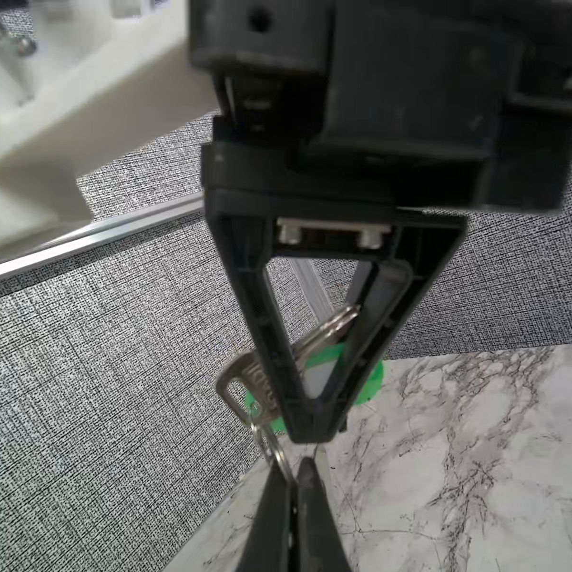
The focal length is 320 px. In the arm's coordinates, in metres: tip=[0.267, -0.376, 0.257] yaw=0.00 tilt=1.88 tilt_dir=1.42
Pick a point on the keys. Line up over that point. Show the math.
Keys: at (240, 382)
Going straight down, the gripper lands at: (287, 478)
Offset right in the picture ≈ -0.004 m
Offset up in the picture ≈ 0.016 m
Picture right, in the arm's axes = (cos(yaw), sin(yaw)) = (cos(0.00), sin(0.00)) = (1.000, 0.000)
Picture up, in the arm's axes = (-sin(yaw), cos(yaw)) = (0.000, 1.000)
Move = offset right × picture right + offset up × picture up = -0.004 × (1.000, 0.000) + 0.016 × (0.000, 1.000) = (-0.004, 0.016) m
Target = tip + move = (0.267, -0.376) + (-0.004, 0.016) = (0.263, -0.360) m
Length of the move = √((-0.004)² + 0.016²) = 0.016 m
Lined up already (within 0.02 m)? 0.016 < 0.02, so yes
